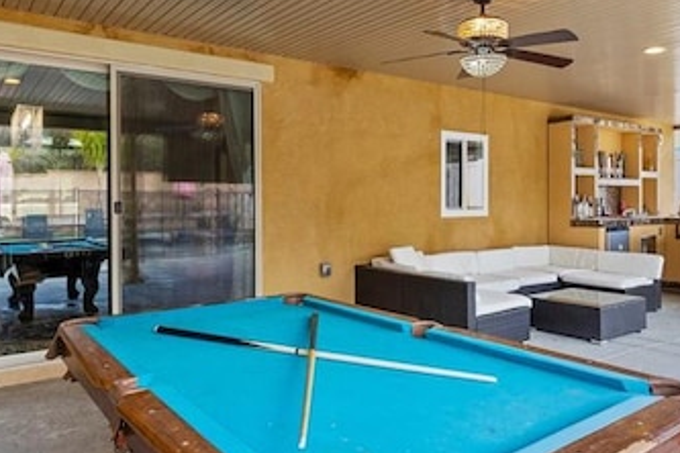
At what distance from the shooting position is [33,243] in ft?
15.8

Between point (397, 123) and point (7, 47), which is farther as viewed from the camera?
point (397, 123)

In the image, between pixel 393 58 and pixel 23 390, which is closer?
pixel 23 390

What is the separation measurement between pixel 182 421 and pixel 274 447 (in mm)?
261

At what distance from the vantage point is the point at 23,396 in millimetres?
4159

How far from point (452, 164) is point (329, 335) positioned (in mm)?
4665

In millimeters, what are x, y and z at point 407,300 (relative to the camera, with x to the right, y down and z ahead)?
(619, 651, 5239)

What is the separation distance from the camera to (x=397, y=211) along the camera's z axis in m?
6.35

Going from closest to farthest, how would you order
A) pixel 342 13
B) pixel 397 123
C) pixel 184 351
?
pixel 184 351
pixel 342 13
pixel 397 123

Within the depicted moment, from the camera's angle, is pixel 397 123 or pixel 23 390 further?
pixel 397 123

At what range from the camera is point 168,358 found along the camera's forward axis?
2.28 metres

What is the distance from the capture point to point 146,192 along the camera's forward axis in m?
5.00

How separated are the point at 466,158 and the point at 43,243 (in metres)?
4.48

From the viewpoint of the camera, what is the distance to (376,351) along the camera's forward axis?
228 centimetres

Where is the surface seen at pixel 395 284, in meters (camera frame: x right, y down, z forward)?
(0.52, 0.52, 5.38)

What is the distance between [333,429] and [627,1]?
3.55m

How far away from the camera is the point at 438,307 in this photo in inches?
190

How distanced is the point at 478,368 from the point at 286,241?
3719 millimetres

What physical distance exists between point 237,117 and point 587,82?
12.7ft

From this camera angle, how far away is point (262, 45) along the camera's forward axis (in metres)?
5.16

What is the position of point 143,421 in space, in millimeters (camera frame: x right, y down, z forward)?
(-478, 481, 1559)

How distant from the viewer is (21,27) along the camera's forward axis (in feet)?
14.1

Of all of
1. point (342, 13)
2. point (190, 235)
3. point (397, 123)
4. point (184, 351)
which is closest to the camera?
point (184, 351)
